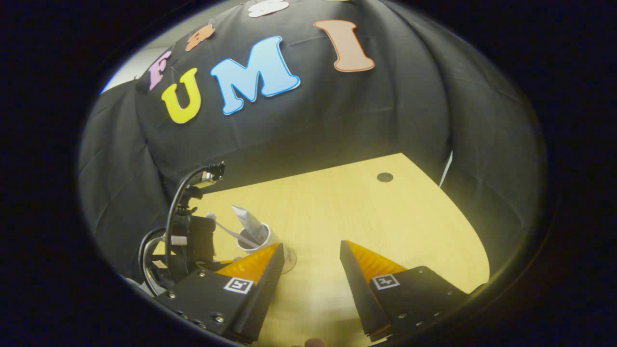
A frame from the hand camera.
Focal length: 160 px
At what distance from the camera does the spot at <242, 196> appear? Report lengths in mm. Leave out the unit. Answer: 626
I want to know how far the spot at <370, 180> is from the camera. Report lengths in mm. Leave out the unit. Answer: 490
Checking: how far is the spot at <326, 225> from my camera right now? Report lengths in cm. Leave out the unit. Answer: 37.9
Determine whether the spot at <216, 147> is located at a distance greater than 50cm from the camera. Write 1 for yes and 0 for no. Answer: 1
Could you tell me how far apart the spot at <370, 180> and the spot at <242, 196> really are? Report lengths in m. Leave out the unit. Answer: 0.519
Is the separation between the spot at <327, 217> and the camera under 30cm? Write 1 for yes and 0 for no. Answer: 0
